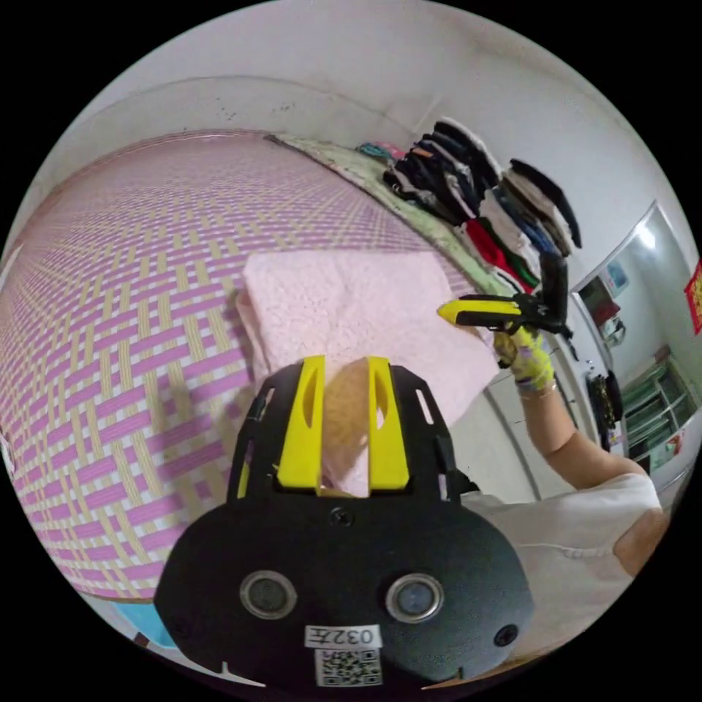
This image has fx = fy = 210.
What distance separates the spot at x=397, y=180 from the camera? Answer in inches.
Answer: 22.5 inches
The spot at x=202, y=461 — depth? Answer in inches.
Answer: 4.1 inches
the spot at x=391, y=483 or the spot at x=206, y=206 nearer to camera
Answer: the spot at x=391, y=483
